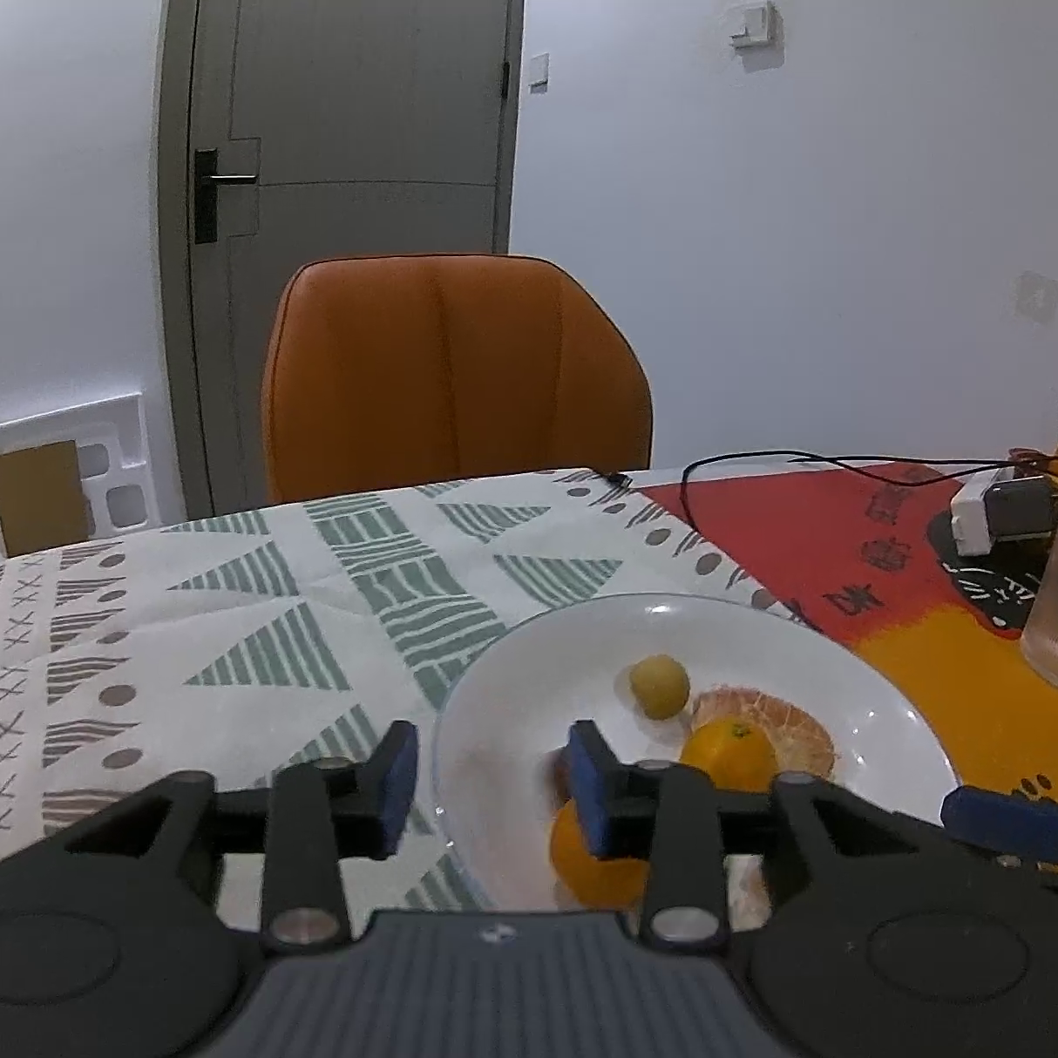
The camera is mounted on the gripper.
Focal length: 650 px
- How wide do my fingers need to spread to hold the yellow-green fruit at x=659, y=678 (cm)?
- I'd put it at 2.5 cm.
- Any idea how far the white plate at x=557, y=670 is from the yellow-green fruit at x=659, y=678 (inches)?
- Close to 1.8 in.
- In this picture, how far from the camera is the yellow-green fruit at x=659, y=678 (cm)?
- The camera is 27.7 cm from the yellow-green fruit at x=659, y=678.
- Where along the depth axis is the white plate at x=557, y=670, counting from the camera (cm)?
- Estimated at 27.8 cm.
